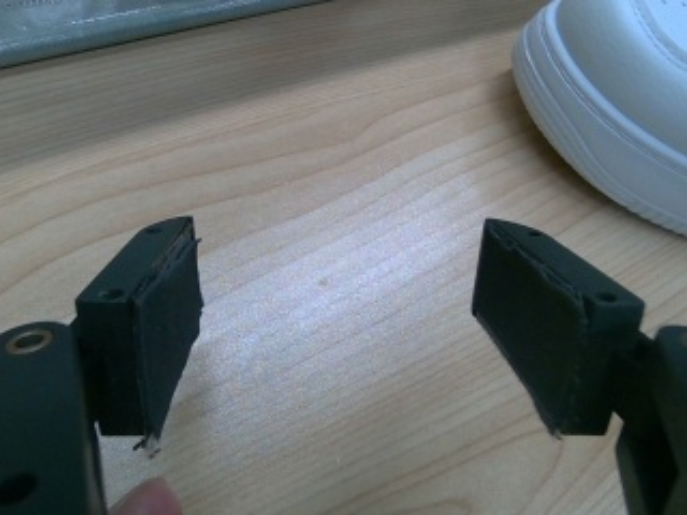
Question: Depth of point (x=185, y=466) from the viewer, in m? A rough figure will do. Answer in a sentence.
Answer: Relative to the camera, point (x=185, y=466) sits at a depth of 0.12 m.

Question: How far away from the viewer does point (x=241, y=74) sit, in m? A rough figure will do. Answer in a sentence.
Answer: The range from the camera to point (x=241, y=74) is 0.18 m.

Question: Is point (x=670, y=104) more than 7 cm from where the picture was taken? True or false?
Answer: True

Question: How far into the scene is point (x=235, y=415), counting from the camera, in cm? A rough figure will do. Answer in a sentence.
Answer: Point (x=235, y=415) sits 13 cm from the camera.

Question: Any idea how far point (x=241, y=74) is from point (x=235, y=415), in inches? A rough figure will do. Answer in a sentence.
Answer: The distance from point (x=241, y=74) to point (x=235, y=415) is 5 in.

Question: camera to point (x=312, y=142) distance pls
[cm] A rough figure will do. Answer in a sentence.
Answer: The distance from the camera to point (x=312, y=142) is 18 cm.

